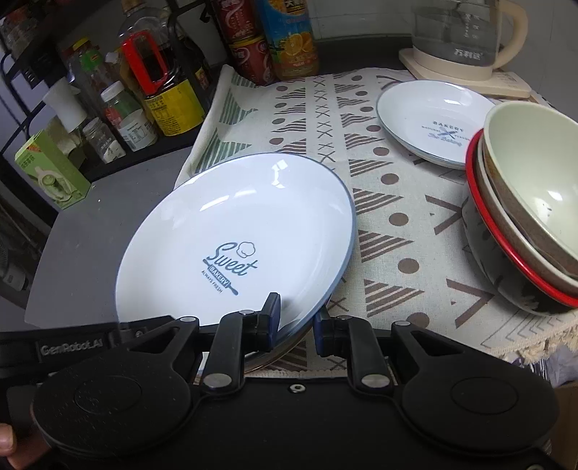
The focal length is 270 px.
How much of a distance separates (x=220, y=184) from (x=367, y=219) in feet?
0.439

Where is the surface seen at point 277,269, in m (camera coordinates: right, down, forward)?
(-0.014, 0.021, 0.184)

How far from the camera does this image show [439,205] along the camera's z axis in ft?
0.742

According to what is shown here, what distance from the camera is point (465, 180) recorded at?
0.774ft

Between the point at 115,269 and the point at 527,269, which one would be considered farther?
the point at 115,269

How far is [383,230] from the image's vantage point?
8.92 inches

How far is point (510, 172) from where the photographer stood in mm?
165

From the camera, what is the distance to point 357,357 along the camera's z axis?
0.224 feet

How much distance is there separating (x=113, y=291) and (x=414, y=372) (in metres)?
0.324

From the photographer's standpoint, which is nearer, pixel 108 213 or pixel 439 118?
pixel 439 118

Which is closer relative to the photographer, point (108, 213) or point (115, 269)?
point (115, 269)

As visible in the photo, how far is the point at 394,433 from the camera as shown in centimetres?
4.0

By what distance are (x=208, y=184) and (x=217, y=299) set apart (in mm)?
102

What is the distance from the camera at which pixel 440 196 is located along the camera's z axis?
9.09 inches

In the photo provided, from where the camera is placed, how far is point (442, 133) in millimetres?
271

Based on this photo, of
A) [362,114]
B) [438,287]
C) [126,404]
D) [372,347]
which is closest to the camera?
[126,404]

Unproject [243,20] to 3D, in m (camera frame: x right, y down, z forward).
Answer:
(-0.087, -0.356, 0.325)

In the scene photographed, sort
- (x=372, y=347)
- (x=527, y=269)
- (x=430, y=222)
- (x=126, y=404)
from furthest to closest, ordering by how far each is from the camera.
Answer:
(x=430, y=222) → (x=527, y=269) → (x=372, y=347) → (x=126, y=404)

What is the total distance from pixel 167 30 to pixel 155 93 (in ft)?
0.301

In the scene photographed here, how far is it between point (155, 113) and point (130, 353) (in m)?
0.372

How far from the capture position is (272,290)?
0.576ft

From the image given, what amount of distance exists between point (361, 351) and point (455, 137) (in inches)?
11.82

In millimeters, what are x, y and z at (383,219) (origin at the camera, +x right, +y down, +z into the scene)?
(77, -17, 232)
